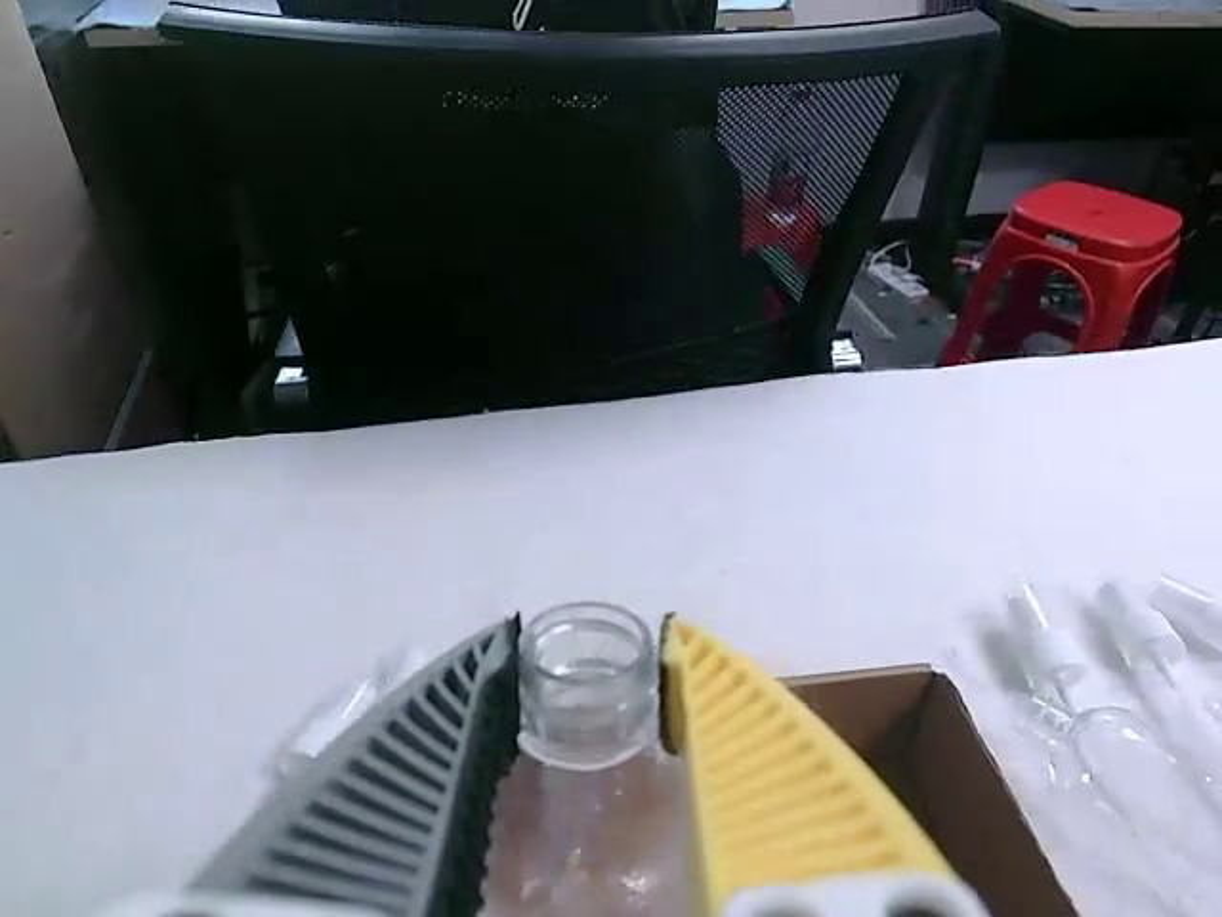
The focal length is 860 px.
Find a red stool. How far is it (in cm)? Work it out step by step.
Location: (1070, 268)
Edges: (984, 256), (1149, 325)
Span in pixels = sqrt((1149 - 984)**2 + (325 - 256)**2) = 179 px
Real span ~ 33.1 cm
Depth = focal length * real span / span in pixels = 860 * 33.1 / 179 = 159.0 cm
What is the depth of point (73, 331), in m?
1.227
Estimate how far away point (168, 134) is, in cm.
147.2
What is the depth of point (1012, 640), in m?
0.391
